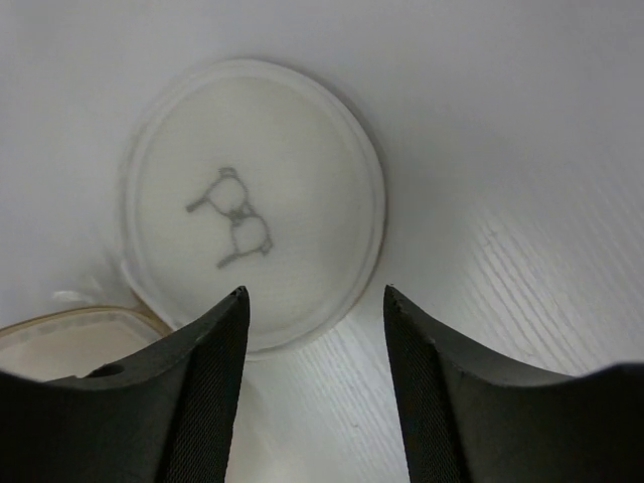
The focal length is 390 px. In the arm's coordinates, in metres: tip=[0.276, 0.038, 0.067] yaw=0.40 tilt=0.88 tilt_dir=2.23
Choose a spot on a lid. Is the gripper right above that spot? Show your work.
Lid: pixel (252, 201)
Where the gripper would land: (348, 280)
Offset right in the image ≈ -0.054 m
Offset up in the image ≈ 0.042 m
Image right, in the arm's axes = (cos(yaw), sin(yaw)) = (cos(0.40), sin(0.40)) = (0.921, 0.389)
Image up, in the arm's axes = (-sin(yaw), cos(yaw)) = (-0.389, 0.921)
Move = offset right · image right + offset up · image up = -0.054 · (0.921, 0.389) + 0.042 · (-0.389, 0.921) = (-0.066, 0.018) m
New position = tip + move = (0.276, 0.038) + (-0.066, 0.018) = (0.210, 0.056) m
Length of the move = √((-0.066)² + 0.018²) = 0.068 m
Lined up (within 0.02 m)? 0.068 ≥ 0.02, so no
